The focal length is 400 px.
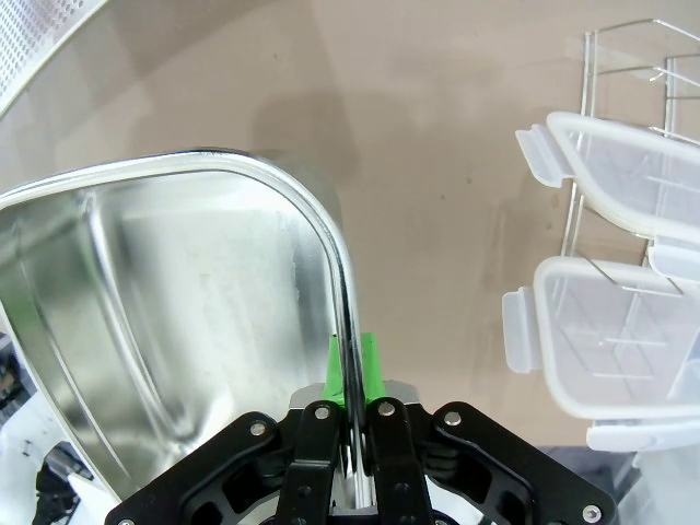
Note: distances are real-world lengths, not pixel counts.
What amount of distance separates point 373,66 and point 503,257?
0.199 metres

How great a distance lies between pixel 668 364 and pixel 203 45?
23.27 inches

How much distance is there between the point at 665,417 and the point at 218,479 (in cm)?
28.0

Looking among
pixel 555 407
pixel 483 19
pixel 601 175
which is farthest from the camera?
pixel 555 407

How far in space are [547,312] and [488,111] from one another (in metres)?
0.166

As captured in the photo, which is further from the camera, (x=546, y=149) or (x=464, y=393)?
(x=464, y=393)

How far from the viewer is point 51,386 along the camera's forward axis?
0.684ft

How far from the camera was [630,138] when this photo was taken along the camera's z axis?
25.6 cm

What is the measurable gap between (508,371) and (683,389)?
232 millimetres

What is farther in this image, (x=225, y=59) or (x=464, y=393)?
(x=464, y=393)

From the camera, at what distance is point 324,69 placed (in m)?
0.302

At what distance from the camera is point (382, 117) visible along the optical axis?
0.312m

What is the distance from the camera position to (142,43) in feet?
1.018

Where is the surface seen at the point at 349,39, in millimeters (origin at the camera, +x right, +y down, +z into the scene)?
(0, -189, 290)

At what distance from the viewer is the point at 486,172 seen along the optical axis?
1.030 feet

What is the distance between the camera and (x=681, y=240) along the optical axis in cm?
15.3

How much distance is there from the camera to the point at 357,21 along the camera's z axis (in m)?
0.282

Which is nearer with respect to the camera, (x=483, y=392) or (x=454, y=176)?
(x=454, y=176)

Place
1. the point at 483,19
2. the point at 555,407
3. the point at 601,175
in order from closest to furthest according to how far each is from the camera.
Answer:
the point at 483,19 → the point at 601,175 → the point at 555,407

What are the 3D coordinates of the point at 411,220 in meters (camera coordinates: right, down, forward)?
(0.053, -0.043, 0.341)

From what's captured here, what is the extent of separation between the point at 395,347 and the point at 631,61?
35.6 centimetres

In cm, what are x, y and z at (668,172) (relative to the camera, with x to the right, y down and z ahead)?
(29.3, -9.0, 27.4)

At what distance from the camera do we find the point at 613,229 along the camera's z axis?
12.12 inches
